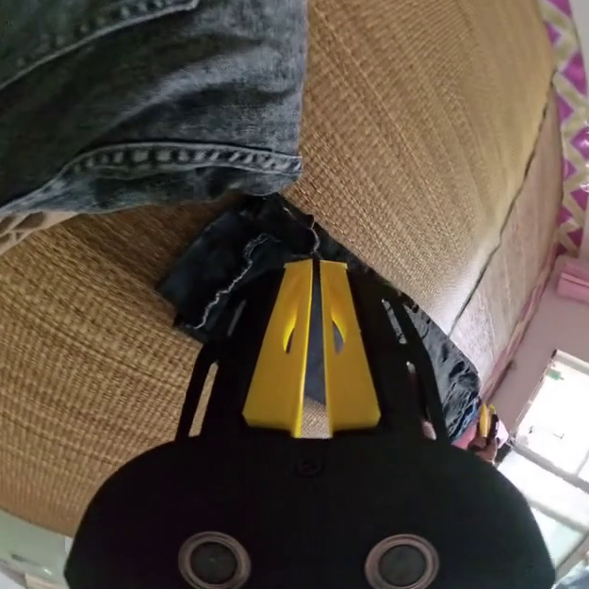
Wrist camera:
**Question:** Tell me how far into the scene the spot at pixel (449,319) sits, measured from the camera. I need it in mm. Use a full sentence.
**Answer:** The spot at pixel (449,319) is at a depth of 444 mm.

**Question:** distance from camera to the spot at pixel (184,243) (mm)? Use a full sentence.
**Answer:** The camera is separated from the spot at pixel (184,243) by 178 mm.

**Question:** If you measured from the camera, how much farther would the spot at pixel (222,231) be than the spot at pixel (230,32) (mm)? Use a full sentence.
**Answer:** Compared with the spot at pixel (230,32), the spot at pixel (222,231) is farther from the lens by 111 mm.

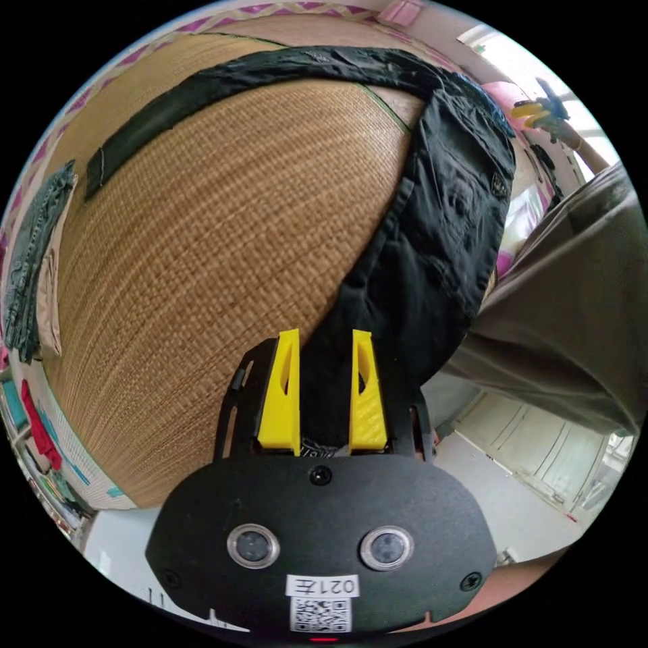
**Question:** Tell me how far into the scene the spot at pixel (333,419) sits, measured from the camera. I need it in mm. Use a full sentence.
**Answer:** The spot at pixel (333,419) is at a depth of 217 mm.

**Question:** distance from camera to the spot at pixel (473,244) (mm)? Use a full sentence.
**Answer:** The camera is separated from the spot at pixel (473,244) by 234 mm.

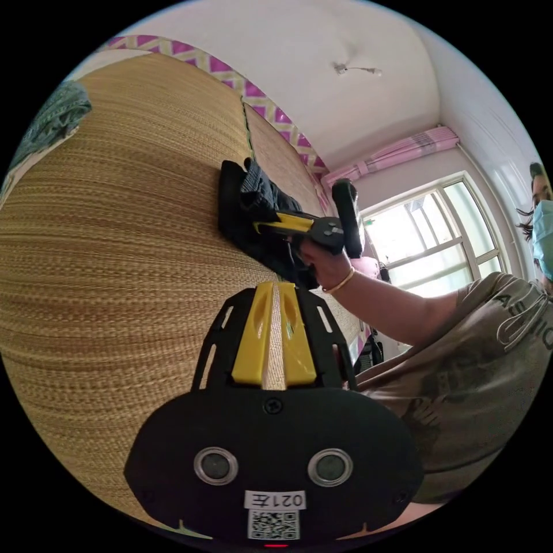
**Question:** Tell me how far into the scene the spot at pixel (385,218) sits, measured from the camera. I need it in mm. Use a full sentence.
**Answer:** The spot at pixel (385,218) is at a depth of 1549 mm.

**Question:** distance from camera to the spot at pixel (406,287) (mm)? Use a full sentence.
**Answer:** The camera is separated from the spot at pixel (406,287) by 1418 mm.

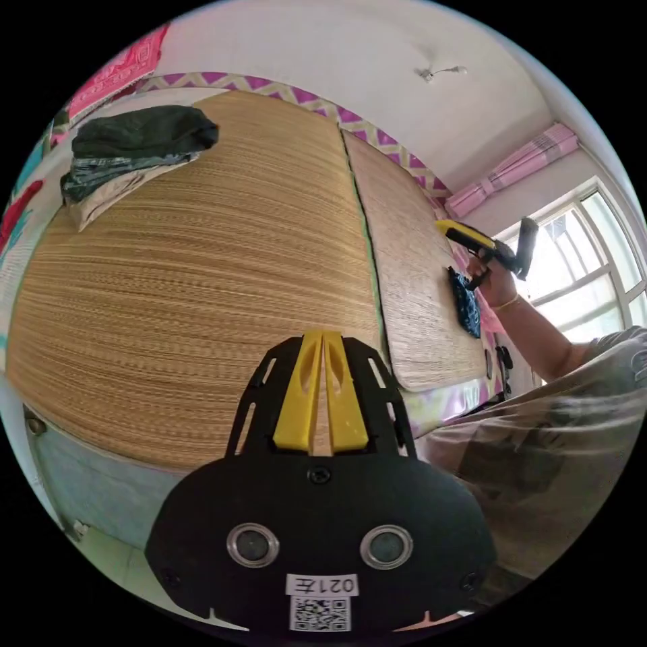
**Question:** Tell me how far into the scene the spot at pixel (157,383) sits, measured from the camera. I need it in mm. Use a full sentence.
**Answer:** The spot at pixel (157,383) is at a depth of 189 mm.

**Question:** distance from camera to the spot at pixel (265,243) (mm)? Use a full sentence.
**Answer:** The camera is separated from the spot at pixel (265,243) by 335 mm.

